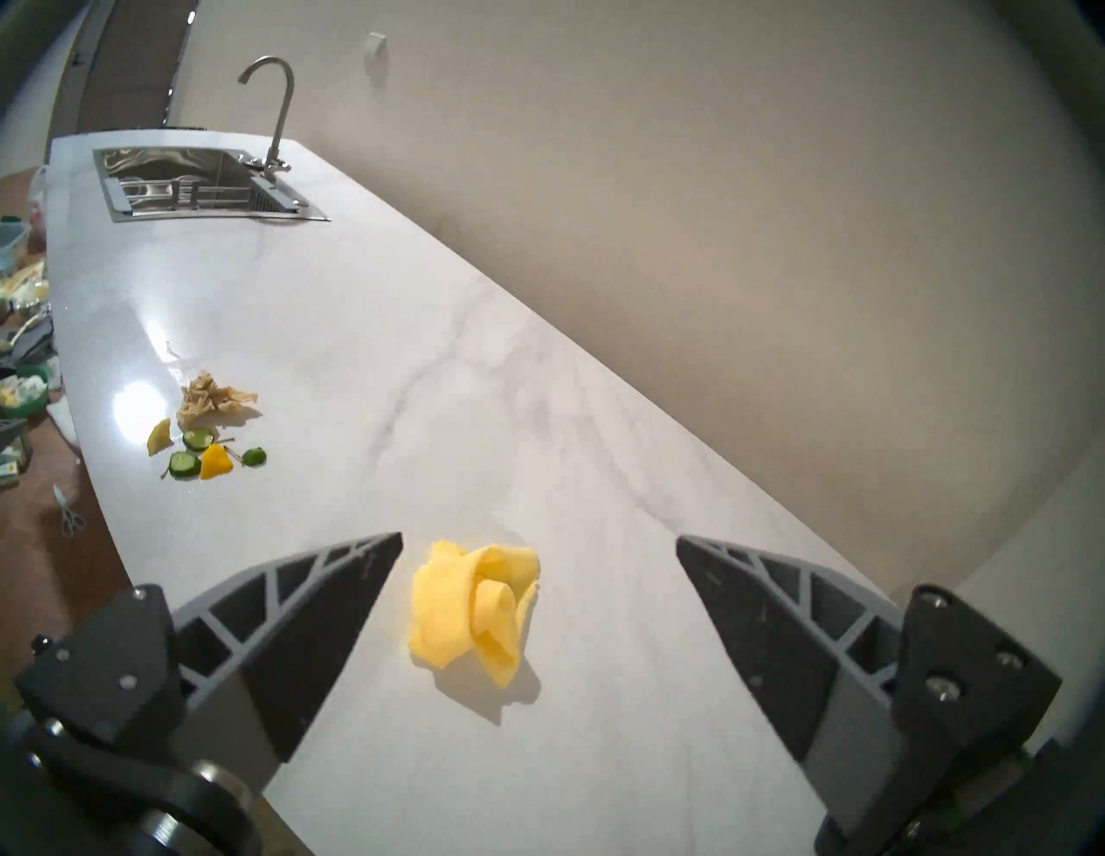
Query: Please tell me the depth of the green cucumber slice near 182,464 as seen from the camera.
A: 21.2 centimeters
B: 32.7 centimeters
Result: B
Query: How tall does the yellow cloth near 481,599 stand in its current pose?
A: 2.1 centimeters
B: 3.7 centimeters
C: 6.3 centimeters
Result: C
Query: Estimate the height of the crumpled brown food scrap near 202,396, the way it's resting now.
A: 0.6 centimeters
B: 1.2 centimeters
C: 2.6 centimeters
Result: C
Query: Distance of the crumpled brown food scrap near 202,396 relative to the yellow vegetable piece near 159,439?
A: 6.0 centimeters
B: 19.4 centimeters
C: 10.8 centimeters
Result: A
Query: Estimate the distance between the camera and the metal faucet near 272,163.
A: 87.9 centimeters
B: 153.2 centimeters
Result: A
